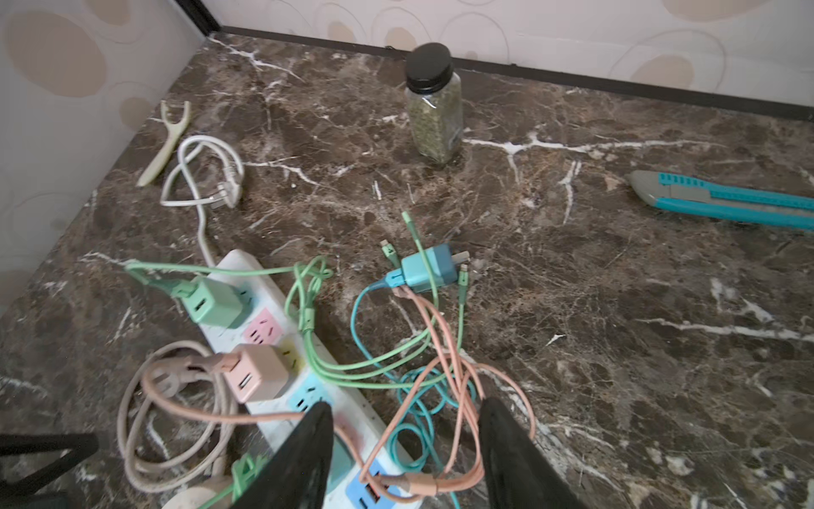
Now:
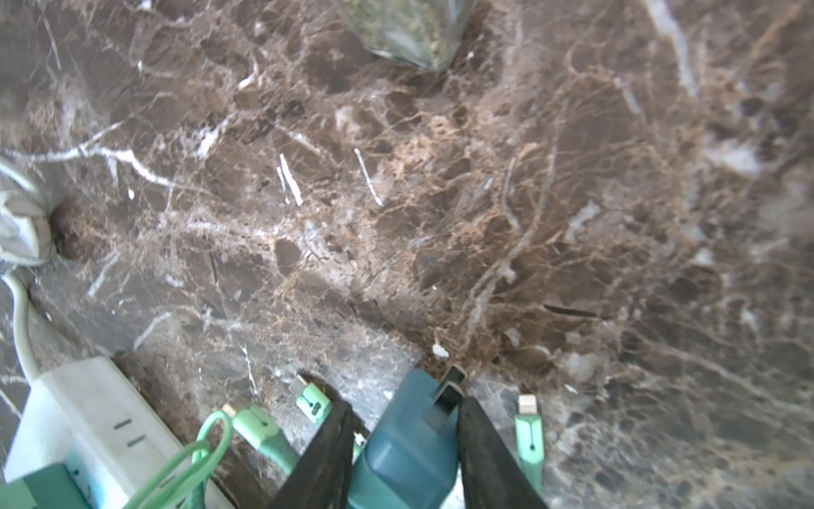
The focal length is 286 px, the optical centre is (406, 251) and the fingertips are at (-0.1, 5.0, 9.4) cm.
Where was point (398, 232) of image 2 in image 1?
[419, 213]
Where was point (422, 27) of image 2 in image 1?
[440, 149]
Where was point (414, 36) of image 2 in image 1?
[437, 151]
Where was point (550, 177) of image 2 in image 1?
[475, 201]
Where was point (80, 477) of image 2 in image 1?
[245, 294]
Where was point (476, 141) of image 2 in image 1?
[452, 187]
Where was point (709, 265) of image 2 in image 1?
[520, 232]
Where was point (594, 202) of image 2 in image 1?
[488, 210]
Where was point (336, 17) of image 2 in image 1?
[410, 140]
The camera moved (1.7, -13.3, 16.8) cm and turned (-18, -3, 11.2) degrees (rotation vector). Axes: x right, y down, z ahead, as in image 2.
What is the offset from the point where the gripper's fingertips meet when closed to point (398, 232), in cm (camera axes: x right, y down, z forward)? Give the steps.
Same point in image 1: (419, 213)
Lens distortion: small
Corrected for the turn = (419, 213) rotated by (18, 3, -11.2) degrees = (418, 111)
Shift in y = 111 − 232 = -121 px
Pixels from centre = 111 − 251 = -140 px
Depth = (focal length × move down − pixels from centre × move ahead) ÷ shift = (286 × (-13.3) − (-140) × 16.8) ÷ (-121) = (-3803.8 − (-2352)) ÷ (-121) = -1451.8 ÷ (-121) = 12.0 cm
Right of the camera = (x − centre x) × depth ÷ focal length = (398 − 406) × 12.0 ÷ 286 = -0.3 cm
Down from the camera = (y − centre y) × depth ÷ focal length = (232 − 251) × 12.0 ÷ 286 = -0.8 cm
Offset = (right, down, depth) − fingertips = (-0.3, -0.8, 12.0) − (-0.1, 5.0, 9.4) = (-0.2, -5.8, 2.6) cm
Would the fingertips close on that exact spot? no
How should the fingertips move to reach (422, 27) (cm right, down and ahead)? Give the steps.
Same point in image 1: (440, 149)
Lens distortion: small
Corrected for the turn = (440, 149) rotated by (18, 3, -11.2) degrees = (429, 22)
Shift in x = 429 − 422 = 7 px, too small to triangulate
Depth ≈ 9.3 cm
Right of the camera ≈ 0.5 cm
Down from the camera ≈ -6.8 cm
Offset = (right, down, depth) − fingertips = (0.5, -6.8, 9.3) − (-0.1, 5.0, 9.4) = (0.6, -11.8, -0.1) cm
Would the fingertips close on that exact spot? no
